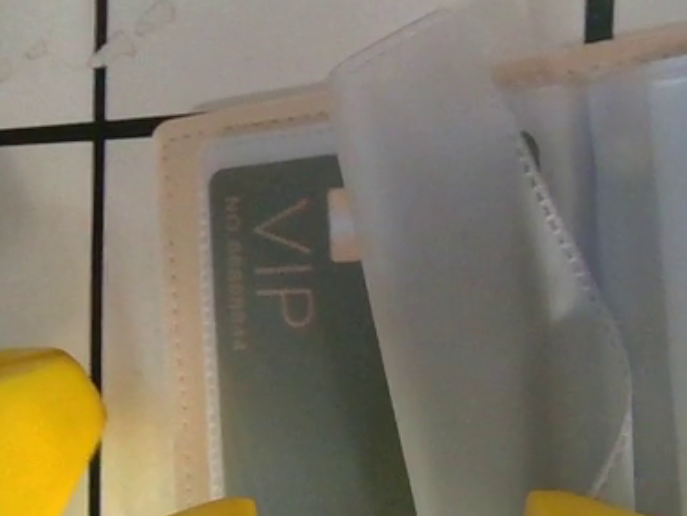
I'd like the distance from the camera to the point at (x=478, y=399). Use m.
0.093 metres
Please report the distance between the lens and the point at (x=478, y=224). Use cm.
9.2 centimetres
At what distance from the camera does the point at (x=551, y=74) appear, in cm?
10.1 centimetres
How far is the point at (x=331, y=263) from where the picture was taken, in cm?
11.0 centimetres
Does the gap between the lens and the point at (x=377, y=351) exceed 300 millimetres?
no
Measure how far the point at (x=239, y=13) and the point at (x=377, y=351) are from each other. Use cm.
6.6 centimetres
